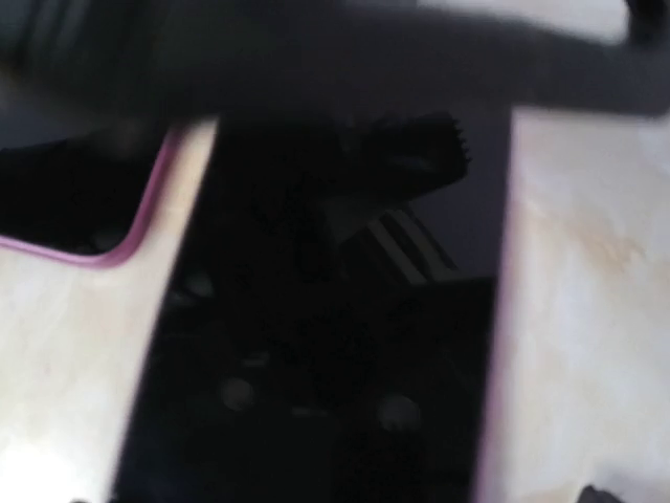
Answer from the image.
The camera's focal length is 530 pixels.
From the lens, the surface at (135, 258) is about 12.7 cm away.
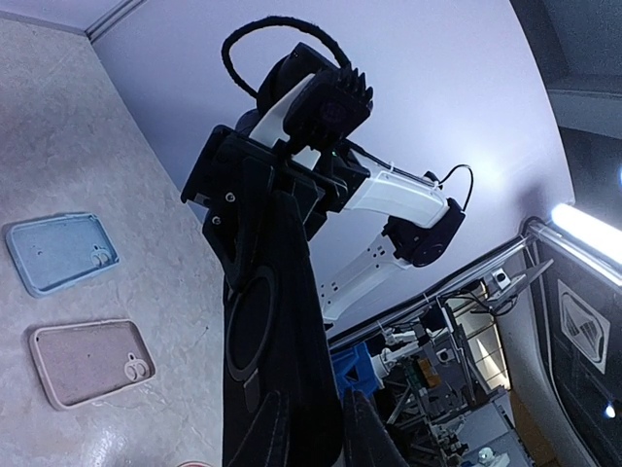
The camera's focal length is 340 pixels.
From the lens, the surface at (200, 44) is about 64.6 cm away.
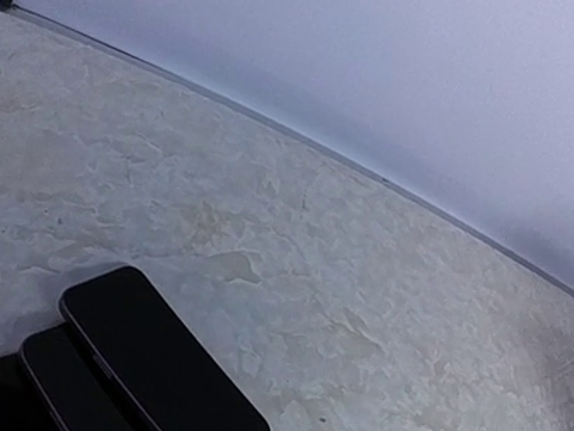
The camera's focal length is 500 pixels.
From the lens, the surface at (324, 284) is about 41.4 cm away.
